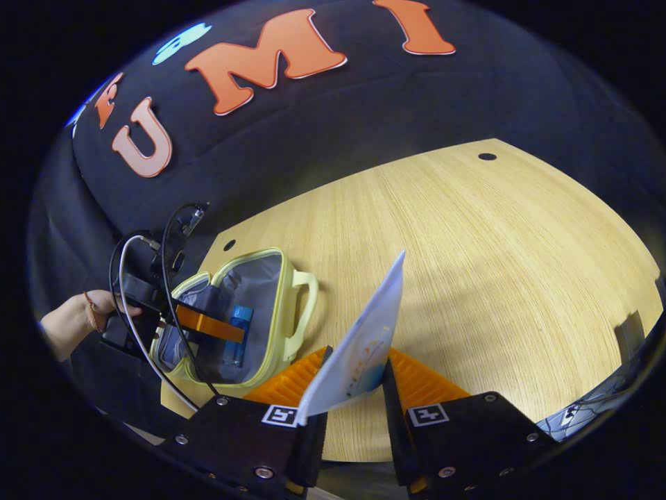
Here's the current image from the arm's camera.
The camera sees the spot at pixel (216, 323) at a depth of 28.2 centimeters.
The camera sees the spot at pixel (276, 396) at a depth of 8.1 centimeters.
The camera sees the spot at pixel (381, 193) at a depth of 53.4 centimeters.
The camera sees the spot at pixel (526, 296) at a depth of 21.4 centimeters.
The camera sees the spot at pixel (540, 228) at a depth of 26.7 centimeters.
